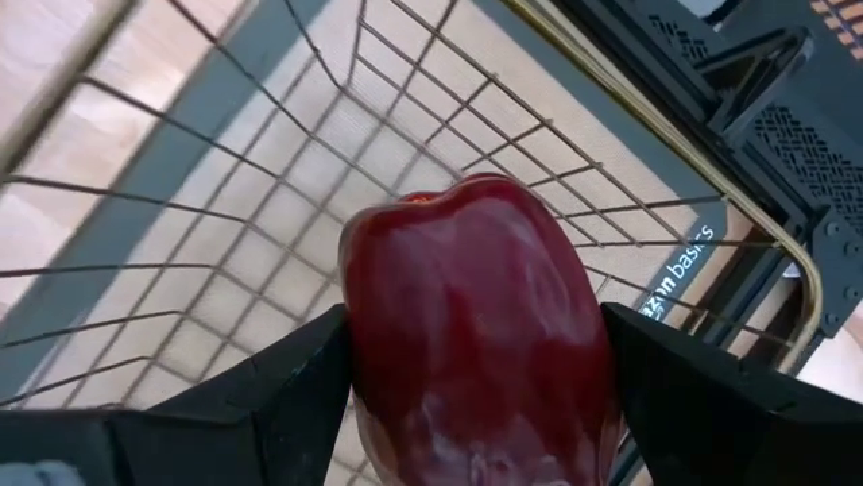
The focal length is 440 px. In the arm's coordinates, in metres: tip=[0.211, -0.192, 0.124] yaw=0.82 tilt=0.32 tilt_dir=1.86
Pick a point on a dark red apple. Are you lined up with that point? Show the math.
Dark red apple: at (471, 323)
Where the gripper would land: (475, 318)
Offset right in the picture ≈ -0.008 m
Offset up in the picture ≈ 0.006 m
Picture right, in the arm's axes = (cos(yaw), sin(yaw)) = (cos(0.82), sin(0.82)) = (0.682, 0.731)
Picture up, in the arm's axes = (-sin(yaw), cos(yaw)) = (-0.731, 0.682)
Move = offset right × picture right + offset up × picture up = -0.008 × (0.682, 0.731) + 0.006 × (-0.731, 0.682) = (-0.010, -0.002) m
Goal = tip + move = (0.211, -0.192) + (-0.010, -0.002) = (0.201, -0.194) m
Distance to move = √((-0.010)² + (-0.002)²) = 0.010 m
Lined up (within 0.02 m)? 0.010 < 0.02, so yes
